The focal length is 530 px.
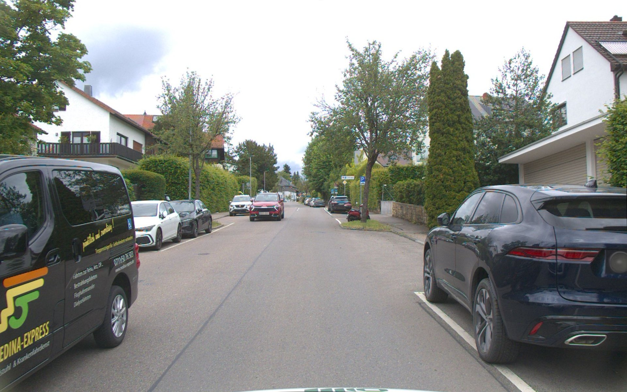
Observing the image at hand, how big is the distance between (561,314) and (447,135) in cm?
1943

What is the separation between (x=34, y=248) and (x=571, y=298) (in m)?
4.14

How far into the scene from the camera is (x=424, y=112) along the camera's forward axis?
24.8m

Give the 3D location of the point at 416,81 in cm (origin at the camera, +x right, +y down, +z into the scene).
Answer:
(494, -535, 2657)

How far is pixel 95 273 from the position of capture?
4.76 meters

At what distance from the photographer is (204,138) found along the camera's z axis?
2564cm

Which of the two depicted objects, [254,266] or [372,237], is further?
[372,237]

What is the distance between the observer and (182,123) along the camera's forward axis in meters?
25.1

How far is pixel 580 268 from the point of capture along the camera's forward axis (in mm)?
4078

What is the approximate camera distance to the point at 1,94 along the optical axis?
1514cm

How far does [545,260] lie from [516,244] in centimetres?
34

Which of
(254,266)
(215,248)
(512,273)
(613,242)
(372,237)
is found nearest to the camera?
(613,242)

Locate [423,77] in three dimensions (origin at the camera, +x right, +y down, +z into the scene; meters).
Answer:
(5.21, -5.46, 26.12)

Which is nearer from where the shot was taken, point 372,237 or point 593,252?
point 593,252

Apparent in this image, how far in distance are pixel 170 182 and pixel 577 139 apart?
2798 cm

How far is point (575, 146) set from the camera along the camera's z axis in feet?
61.0

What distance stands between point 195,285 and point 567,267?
6.67m

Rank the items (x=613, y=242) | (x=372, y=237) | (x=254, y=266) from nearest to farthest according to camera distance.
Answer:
(x=613, y=242) < (x=254, y=266) < (x=372, y=237)

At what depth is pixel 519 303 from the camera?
445 centimetres

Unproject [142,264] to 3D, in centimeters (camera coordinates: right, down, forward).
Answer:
(-205, 80, 616)

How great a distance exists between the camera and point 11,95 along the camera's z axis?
15292 millimetres

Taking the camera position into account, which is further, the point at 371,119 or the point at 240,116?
the point at 240,116

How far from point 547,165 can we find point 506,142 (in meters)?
2.67
